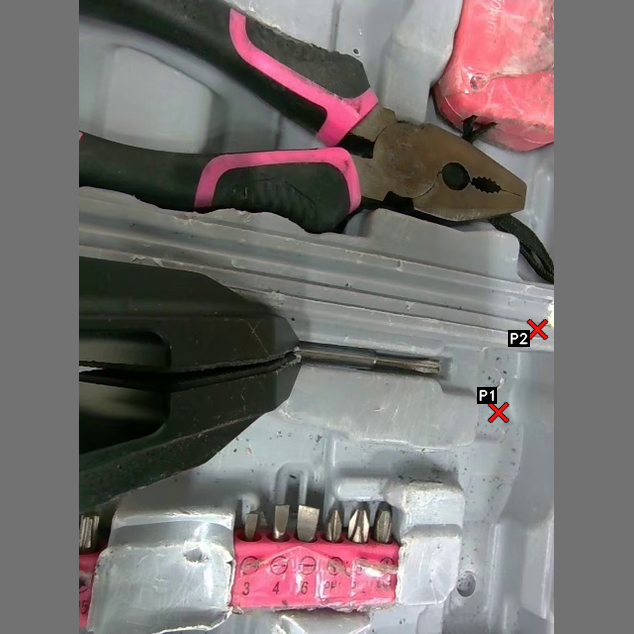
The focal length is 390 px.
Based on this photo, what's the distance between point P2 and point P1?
about 0.032 metres
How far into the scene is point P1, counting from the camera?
about 0.134 metres
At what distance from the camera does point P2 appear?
about 0.125 metres
